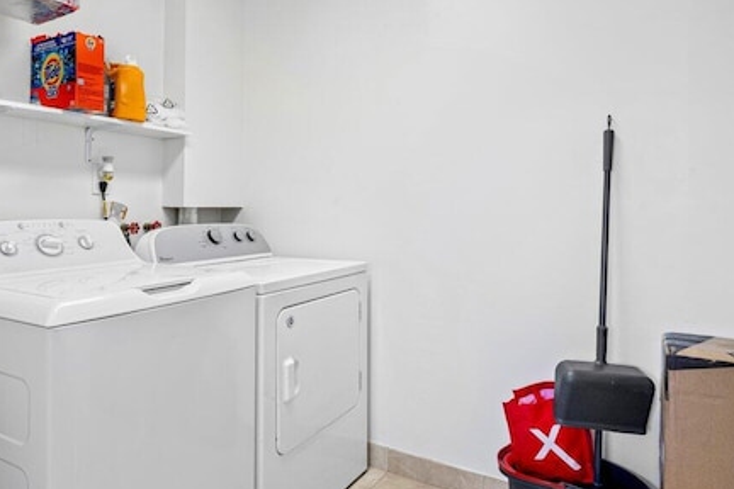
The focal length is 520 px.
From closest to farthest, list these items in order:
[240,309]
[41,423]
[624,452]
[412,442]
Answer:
[41,423]
[240,309]
[624,452]
[412,442]

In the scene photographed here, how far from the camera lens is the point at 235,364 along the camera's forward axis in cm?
161

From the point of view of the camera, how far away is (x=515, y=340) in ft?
7.14

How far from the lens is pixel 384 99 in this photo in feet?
7.81

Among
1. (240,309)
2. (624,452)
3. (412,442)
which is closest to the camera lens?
(240,309)

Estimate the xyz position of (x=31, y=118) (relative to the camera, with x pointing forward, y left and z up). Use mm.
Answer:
(1893, 1325, 498)

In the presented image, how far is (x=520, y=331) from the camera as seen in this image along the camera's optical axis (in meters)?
2.16

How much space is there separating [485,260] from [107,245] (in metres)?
1.51

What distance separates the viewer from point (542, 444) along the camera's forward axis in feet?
6.42

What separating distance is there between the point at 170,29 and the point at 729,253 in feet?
8.09

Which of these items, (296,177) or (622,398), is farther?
(296,177)

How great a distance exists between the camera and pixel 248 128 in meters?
2.74

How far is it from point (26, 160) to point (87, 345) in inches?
46.6

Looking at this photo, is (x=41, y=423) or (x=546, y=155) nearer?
(x=41, y=423)

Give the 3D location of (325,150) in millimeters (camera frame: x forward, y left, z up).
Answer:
(2531, 211, 466)

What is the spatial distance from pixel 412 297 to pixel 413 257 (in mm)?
181

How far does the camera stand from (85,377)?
3.76 ft

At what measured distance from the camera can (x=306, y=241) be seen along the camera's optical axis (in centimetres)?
261

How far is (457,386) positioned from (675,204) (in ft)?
3.49

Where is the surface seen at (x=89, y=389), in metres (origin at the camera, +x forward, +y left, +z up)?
(1.15, 0.64, -0.33)

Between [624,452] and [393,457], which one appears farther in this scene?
[393,457]

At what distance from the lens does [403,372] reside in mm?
2406

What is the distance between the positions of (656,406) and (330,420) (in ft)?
3.83
